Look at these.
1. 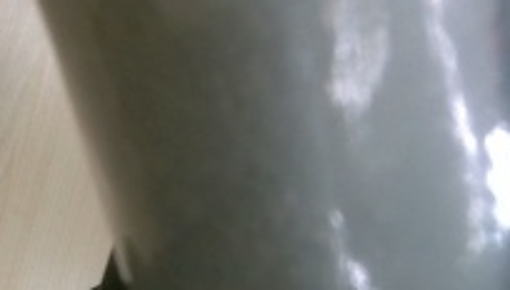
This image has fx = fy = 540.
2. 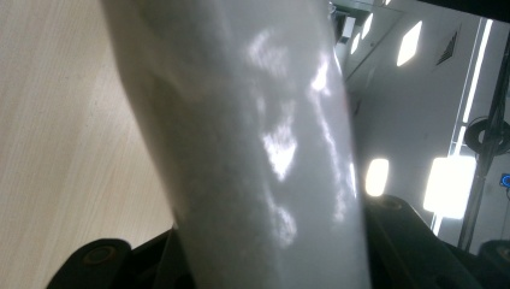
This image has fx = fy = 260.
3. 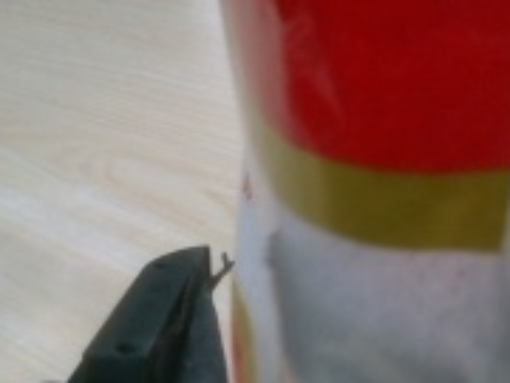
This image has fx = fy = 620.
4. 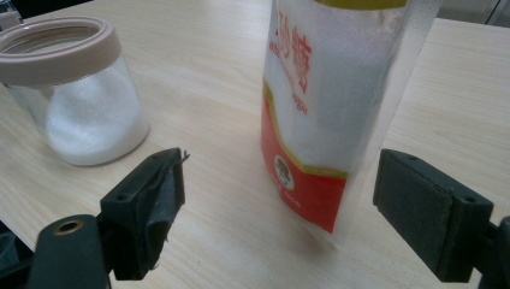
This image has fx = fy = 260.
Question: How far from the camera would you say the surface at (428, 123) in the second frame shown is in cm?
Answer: 232.4 centimeters.

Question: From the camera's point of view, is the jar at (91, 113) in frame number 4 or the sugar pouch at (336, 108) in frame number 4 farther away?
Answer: The jar.

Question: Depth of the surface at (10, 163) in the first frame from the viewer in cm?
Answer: 27.9 centimeters.

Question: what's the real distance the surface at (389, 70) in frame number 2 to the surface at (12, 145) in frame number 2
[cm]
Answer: 306.5 centimeters.

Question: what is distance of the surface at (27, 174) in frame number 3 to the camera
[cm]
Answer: 34.0 centimeters.

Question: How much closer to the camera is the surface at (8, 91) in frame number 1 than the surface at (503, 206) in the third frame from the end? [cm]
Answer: 177.6 centimeters.

